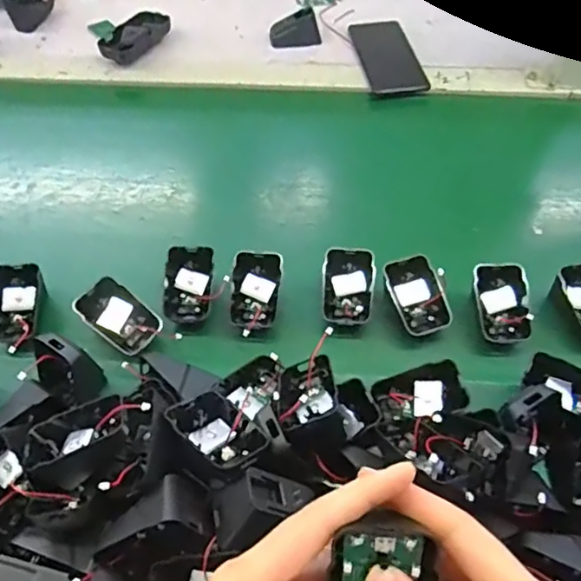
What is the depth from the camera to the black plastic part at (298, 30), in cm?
78.1
